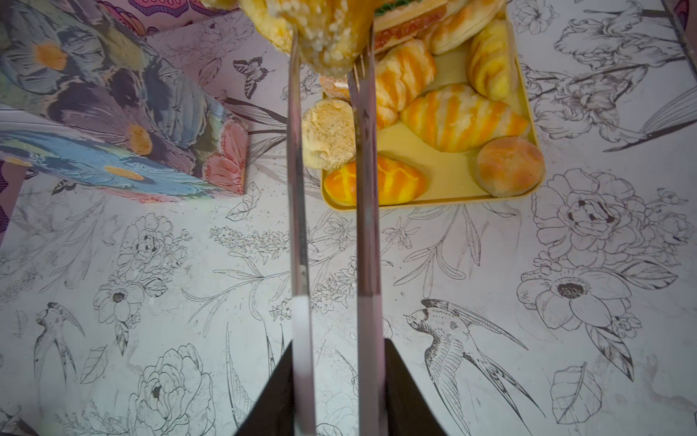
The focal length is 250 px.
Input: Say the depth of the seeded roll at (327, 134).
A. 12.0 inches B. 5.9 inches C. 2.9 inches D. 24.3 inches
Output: A. 12.0 inches
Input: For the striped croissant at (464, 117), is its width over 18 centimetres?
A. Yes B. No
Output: B. No
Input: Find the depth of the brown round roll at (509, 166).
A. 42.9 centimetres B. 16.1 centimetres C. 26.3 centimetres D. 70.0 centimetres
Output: C. 26.3 centimetres
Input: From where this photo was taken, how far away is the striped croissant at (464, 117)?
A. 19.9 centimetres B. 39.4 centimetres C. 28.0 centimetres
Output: C. 28.0 centimetres
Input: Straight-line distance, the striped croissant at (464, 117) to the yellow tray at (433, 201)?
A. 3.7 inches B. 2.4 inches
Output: A. 3.7 inches
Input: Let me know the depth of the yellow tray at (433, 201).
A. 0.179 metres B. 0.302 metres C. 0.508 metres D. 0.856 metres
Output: B. 0.302 metres
